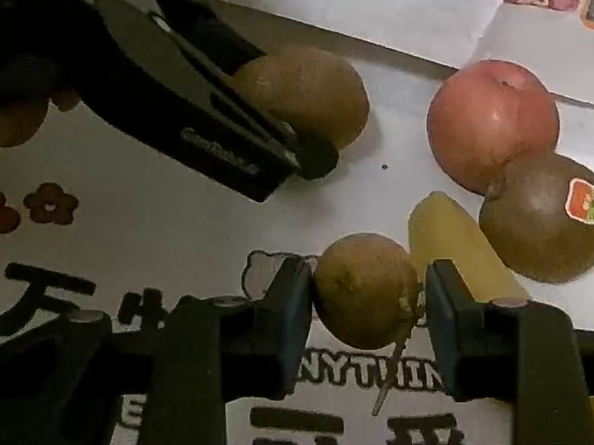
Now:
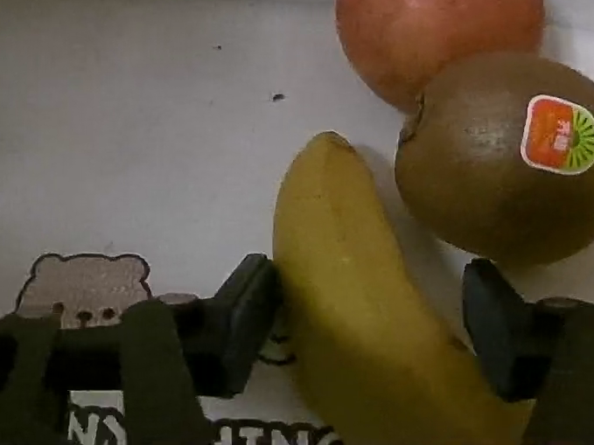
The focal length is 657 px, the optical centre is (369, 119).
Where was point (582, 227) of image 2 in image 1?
[589, 256]
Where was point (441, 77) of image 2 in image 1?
[513, 164]
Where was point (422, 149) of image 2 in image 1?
[507, 203]
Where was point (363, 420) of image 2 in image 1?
hidden
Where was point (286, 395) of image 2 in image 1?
[429, 344]
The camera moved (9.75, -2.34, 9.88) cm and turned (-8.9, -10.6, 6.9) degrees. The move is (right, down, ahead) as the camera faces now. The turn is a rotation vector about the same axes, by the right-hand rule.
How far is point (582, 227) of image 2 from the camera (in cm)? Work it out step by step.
Match in image 1: (589, 256)
Lens distortion: too large to triangulate
Depth by eye ~ 16.0 cm
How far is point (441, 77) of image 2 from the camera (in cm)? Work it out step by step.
Match in image 1: (513, 164)
Lens distortion: small
Corrected for the turn = (513, 164) rotated by (8.9, 10.6, -6.9) degrees = (647, 35)
Shift in x = 647 - 441 = 206 px
Pixels from centre = 647 - 369 = 278 px
Depth = (focal length * move right - pixels from centre * move ahead) / shift = (657 * 9.75 - 278 * 9.88) / 206 = (6405.75 - 2746.64) / 206 = 3659.11 / 206 = 17.8 cm
